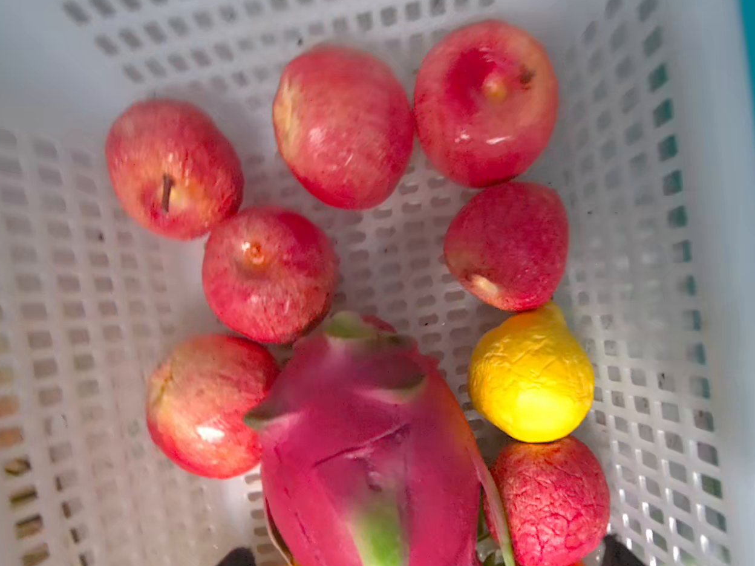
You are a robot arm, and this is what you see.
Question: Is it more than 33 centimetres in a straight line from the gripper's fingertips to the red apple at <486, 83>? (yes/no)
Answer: no

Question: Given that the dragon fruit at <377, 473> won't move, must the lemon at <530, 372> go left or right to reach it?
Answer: left

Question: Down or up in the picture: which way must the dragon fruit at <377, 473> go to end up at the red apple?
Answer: up

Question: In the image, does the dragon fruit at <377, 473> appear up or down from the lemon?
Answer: down

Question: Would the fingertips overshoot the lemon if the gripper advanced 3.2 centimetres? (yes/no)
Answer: no

